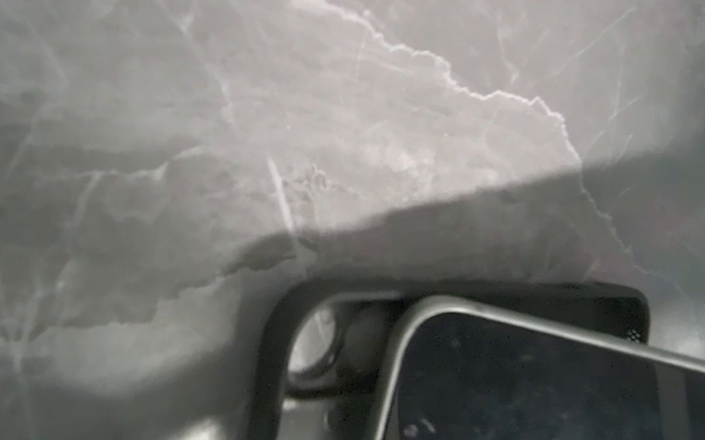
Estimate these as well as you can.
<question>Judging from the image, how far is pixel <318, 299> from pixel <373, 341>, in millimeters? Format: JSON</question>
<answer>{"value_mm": 16}</answer>
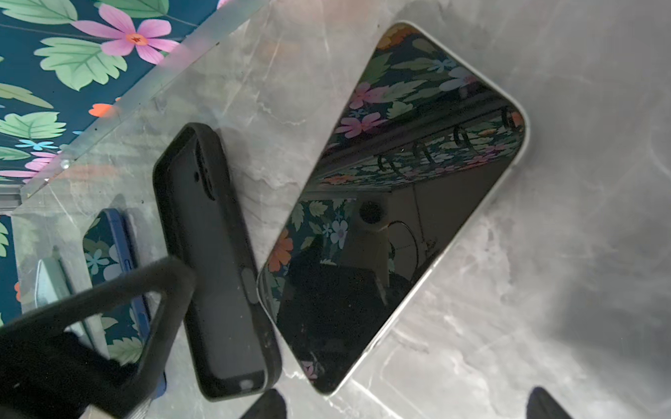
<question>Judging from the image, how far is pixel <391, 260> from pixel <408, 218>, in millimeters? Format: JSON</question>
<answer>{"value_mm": 18}</answer>
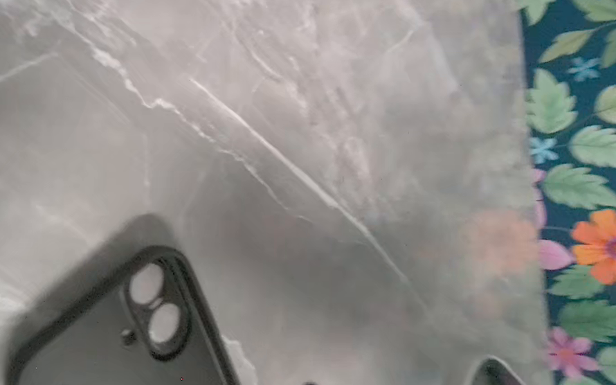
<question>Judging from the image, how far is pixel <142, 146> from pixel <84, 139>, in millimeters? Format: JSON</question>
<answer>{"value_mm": 26}</answer>
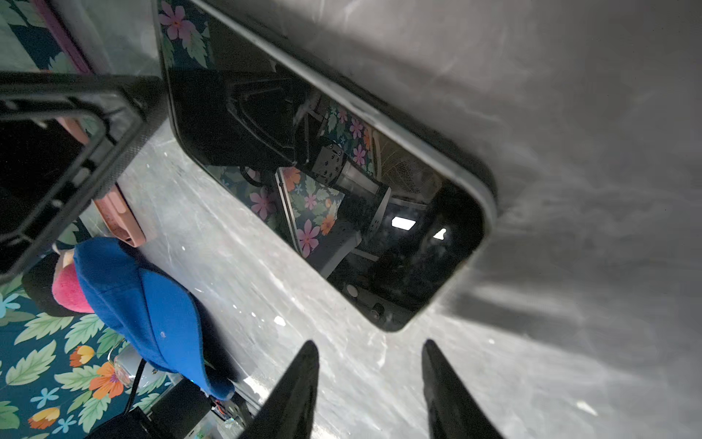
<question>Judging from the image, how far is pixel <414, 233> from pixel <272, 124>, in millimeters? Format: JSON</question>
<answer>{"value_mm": 65}</answer>
